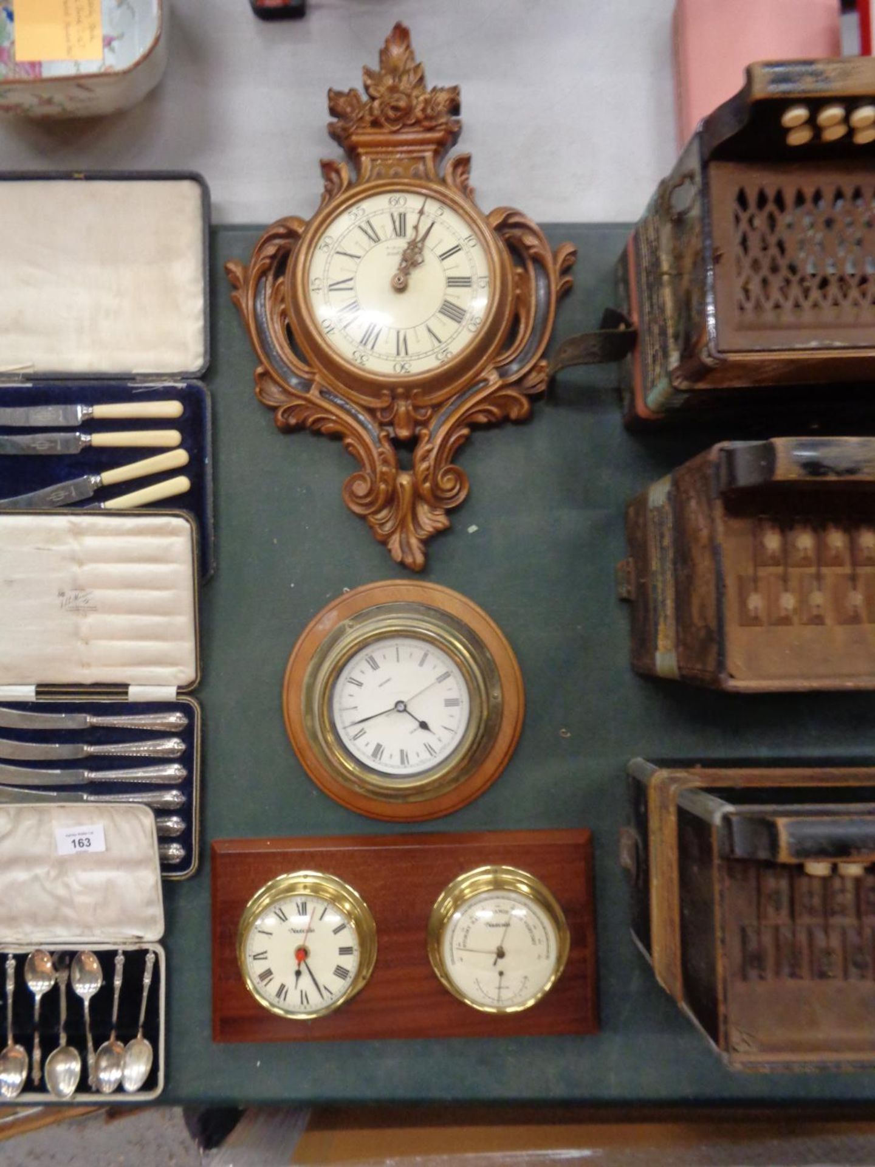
- Which is closer to where the photo was taken from, the butter knife with bone handle @ (145,495) or point (709,477)? Tell me briefly.
- Looks like point (709,477).
- Distance of the cream clock dial @ (399,282) relative to the butter knife with bone handle @ (145,495)? Use millimeters. Tell me briefly.
- My estimate is 266 mm.
- How far back from the lens is point (169,496)? Use millimeters. Tell me briefly.
- Looks like 835 mm.
- Find the distance between the silver teaspoon @ (112,1045) and the camera. Use millimeters. Tell me briefly.
- The camera is 831 mm from the silver teaspoon @ (112,1045).
- What's the distance from my viewpoint to the cream clock dial @ (399,282)? Use millimeters. Tell me briefly.
- I'd say 815 mm.
- What depth does the camera see the carved wooden clock case @ (399,304) at? Use millimeters. Tell me briefly.
- Estimated at 823 mm.
